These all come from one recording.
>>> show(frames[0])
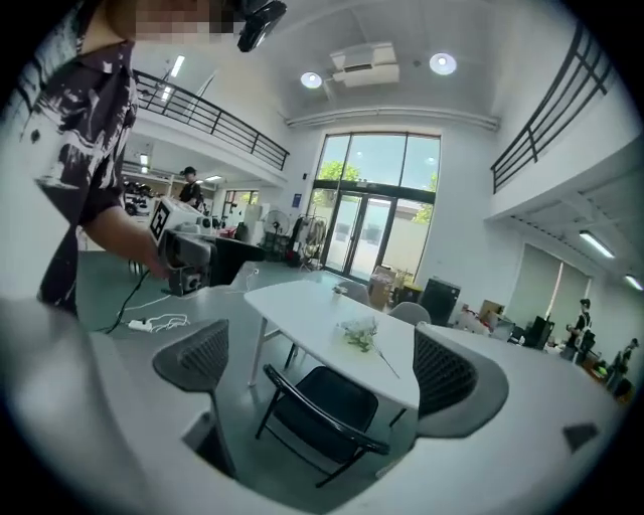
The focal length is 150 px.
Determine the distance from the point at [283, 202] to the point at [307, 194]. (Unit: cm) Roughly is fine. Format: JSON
{"value_cm": 99}
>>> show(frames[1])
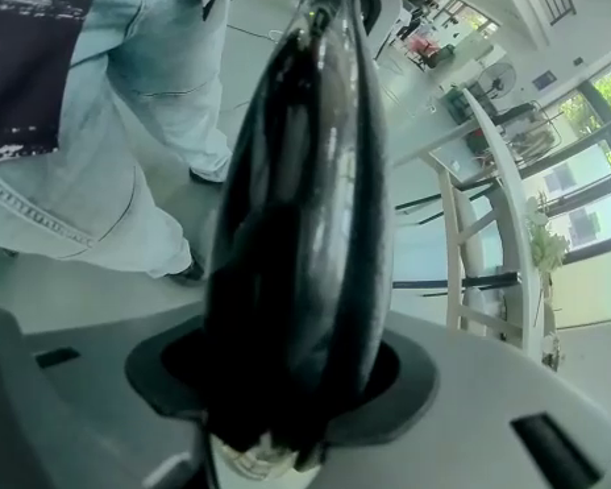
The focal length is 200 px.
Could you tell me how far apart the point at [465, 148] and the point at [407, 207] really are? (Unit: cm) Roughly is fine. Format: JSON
{"value_cm": 297}
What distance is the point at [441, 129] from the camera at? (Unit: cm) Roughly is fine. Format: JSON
{"value_cm": 236}
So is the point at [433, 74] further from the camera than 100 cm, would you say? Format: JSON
{"value": true}
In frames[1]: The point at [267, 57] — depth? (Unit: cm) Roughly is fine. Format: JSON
{"value_cm": 103}
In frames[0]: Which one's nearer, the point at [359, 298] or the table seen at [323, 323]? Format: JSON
{"value": "table seen at [323, 323]"}
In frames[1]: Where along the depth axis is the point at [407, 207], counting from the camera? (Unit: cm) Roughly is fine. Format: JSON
{"value_cm": 124}
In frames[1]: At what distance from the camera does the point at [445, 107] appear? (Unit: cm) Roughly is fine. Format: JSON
{"value_cm": 293}
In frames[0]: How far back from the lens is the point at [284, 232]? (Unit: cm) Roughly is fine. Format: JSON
{"value_cm": 478}
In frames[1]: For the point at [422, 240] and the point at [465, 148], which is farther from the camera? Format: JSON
{"value": "point at [465, 148]"}
